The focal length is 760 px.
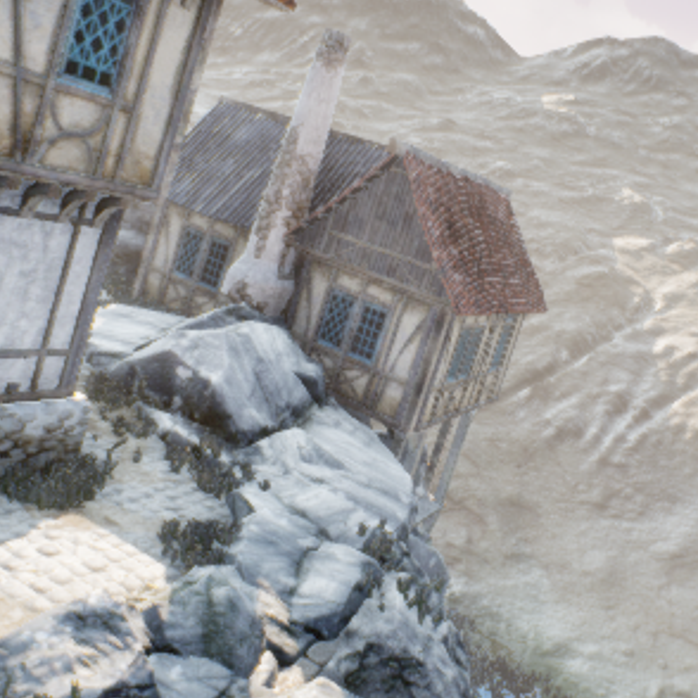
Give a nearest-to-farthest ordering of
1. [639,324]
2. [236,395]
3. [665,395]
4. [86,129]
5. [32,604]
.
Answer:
[32,604], [86,129], [236,395], [665,395], [639,324]

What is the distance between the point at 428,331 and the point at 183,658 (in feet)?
33.5

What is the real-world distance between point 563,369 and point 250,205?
31.6m

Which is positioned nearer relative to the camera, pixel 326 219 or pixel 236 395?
pixel 236 395

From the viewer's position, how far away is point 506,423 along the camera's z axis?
4131cm

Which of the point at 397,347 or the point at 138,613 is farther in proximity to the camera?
the point at 397,347

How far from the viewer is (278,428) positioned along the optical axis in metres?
14.5

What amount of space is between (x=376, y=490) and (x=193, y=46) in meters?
7.41

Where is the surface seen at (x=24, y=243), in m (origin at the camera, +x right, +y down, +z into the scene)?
(-3.86, -1.35, 9.70)

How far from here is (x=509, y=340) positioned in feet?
70.5

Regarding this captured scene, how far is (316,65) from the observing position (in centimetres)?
1726

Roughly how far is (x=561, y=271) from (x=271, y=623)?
52.0 metres

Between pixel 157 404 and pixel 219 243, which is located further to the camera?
pixel 219 243

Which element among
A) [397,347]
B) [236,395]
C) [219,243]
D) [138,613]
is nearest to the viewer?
[138,613]

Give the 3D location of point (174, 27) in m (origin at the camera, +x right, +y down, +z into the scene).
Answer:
(-2.10, -4.00, 9.34)

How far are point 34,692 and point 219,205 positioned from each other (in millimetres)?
14475

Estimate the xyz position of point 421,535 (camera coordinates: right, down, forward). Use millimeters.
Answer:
(2093, 4931, 21030)

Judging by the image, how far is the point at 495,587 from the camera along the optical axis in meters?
31.3

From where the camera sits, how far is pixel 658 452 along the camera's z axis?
39615 millimetres

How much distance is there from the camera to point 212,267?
800 inches

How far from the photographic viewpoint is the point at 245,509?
11191mm

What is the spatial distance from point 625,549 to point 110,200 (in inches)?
1225

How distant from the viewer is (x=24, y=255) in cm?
976
